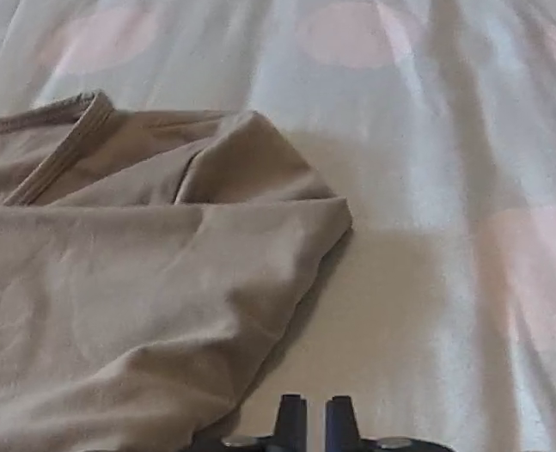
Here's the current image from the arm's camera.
1. Is it the case that the bed sheet seen at column 500, row 66 lies farther from the camera than point column 105, row 254? Reply YES or NO.
YES
2. Need depth of point column 133, row 57 from the camera.
34.0cm
3. Please estimate how far point column 133, row 57 lies from the bed sheet seen at column 500, row 66.
20.1cm
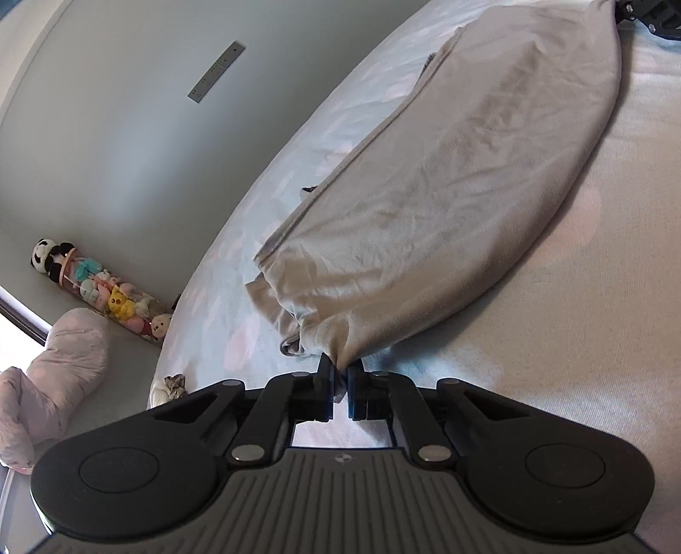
4. Is it the case that the beige garment seen at column 447, row 183 lies farther from the camera than the grey wall seen at column 127, row 127? Reply YES or NO.
NO
5. Need depth of the bed seen at column 596, row 323 from the camera.
8.6cm
6. Please estimate how far the beige garment seen at column 447, row 183 lies from the grey wall seen at column 127, row 127.
200.2cm
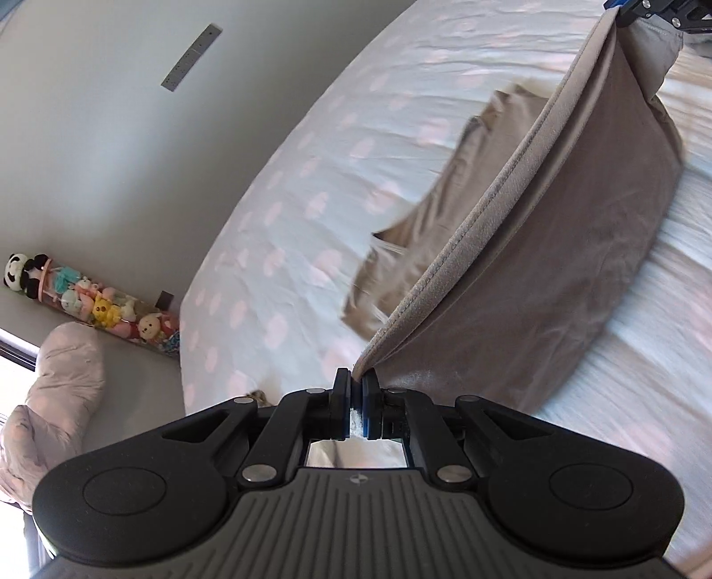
7. Is it the case that the cloud-print bedsheet seen at column 311, row 177 lies farther from the camera than point column 269, row 44? Reply YES or NO.
NO
8. Need depth of point column 165, row 91 from the camera.
128.0cm
9. Please estimate how far point column 207, row 258 lies from the cloud-print bedsheet seen at column 311, row 177.
58.5cm
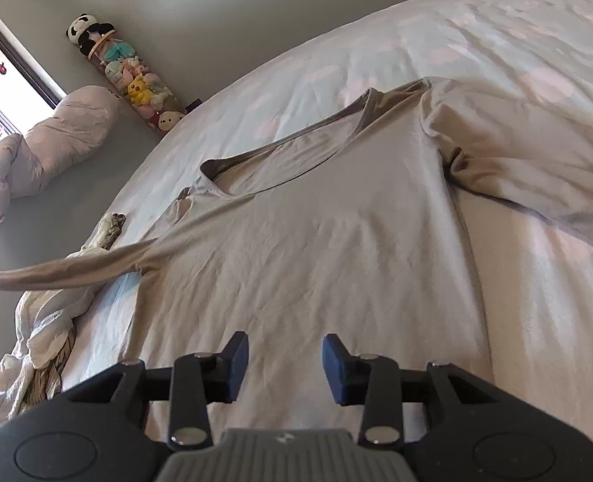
10. Is it the case that point column 232, row 19 lies farther from the camera than the shirt hem seen at column 292, row 388? Reply YES or NO.
YES
11. Need depth of point column 233, row 3 from the camera.
151.6cm
12. Please estimate how far point column 232, row 19 lies from the shirt hem seen at column 292, row 388.
202.1cm
